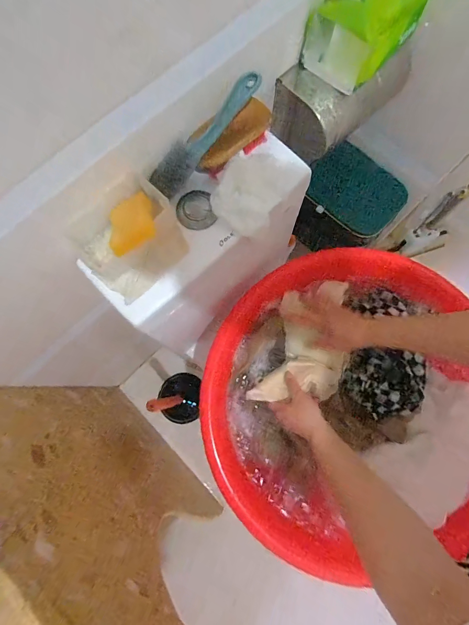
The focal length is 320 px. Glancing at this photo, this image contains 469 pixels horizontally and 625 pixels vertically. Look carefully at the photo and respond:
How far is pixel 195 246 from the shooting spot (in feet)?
1.471

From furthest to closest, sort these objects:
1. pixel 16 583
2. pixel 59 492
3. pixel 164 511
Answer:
pixel 164 511 → pixel 59 492 → pixel 16 583

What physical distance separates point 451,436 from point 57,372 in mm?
1020

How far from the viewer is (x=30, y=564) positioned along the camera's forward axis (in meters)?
0.338

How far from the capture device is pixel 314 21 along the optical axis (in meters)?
0.446

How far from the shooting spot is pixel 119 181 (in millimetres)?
415

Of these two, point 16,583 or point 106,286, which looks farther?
point 106,286

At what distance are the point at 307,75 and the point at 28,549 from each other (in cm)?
72.9

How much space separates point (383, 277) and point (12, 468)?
0.669 meters

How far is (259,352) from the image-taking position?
0.594 metres

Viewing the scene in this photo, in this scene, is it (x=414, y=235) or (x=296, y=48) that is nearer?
(x=296, y=48)

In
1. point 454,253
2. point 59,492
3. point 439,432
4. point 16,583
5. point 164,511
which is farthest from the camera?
point 454,253

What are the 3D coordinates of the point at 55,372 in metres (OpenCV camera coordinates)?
(-0.550, 0.186, 0.988)

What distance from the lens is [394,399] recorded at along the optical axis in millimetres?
549

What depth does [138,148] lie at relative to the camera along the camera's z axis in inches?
16.16

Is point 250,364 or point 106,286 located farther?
point 250,364

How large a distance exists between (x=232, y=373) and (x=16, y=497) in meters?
0.345

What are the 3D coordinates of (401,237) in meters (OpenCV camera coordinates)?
(0.493, -0.221, 0.950)

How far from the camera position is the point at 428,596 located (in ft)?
0.978

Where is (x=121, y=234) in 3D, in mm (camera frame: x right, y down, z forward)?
(-149, -102, 422)

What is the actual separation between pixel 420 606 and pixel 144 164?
560mm

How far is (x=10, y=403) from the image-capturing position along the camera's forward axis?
53.6 centimetres

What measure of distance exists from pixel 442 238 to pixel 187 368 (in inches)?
37.04
